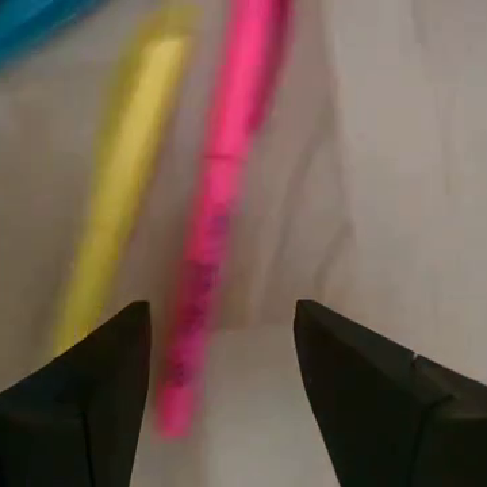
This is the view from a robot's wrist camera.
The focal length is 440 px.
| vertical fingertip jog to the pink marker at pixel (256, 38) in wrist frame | 6.8 centimeters up |
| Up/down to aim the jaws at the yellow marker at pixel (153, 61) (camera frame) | up |
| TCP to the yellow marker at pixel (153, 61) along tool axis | 2.5 centimeters |
